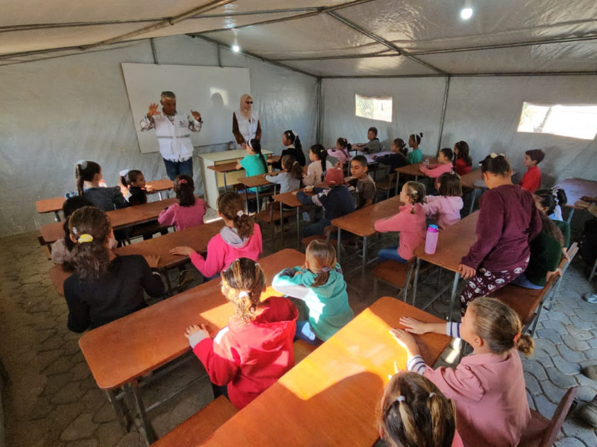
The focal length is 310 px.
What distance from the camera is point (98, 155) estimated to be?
17.9ft

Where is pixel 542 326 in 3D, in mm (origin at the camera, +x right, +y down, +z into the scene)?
(2198, 925, 2637)

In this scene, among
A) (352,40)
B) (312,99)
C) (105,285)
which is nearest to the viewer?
(105,285)

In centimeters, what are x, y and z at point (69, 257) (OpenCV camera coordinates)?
(-153, 23, 225)

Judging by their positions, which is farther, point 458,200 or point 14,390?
point 458,200

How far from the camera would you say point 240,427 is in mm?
1108

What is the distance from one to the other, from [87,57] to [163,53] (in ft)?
3.73

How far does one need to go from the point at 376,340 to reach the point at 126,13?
2.66 meters

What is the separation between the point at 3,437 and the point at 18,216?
4.13m

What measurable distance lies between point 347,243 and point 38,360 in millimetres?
2800

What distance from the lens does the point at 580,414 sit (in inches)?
72.3

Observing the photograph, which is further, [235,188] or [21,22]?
[235,188]

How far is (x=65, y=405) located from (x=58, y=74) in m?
4.73

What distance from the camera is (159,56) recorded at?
18.4ft

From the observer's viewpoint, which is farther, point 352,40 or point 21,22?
point 352,40

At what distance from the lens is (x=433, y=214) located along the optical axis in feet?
9.70

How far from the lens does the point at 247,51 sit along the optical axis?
6436mm

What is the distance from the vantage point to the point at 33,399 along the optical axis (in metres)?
2.27

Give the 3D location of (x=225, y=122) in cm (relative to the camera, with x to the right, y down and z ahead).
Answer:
(-144, -205, 650)

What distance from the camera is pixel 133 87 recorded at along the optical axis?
544 centimetres

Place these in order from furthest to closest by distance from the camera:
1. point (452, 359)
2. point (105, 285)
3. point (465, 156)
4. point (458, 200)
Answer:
point (465, 156) > point (458, 200) > point (452, 359) > point (105, 285)

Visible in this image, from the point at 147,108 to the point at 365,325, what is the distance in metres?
5.58

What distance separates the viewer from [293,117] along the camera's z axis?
306 inches
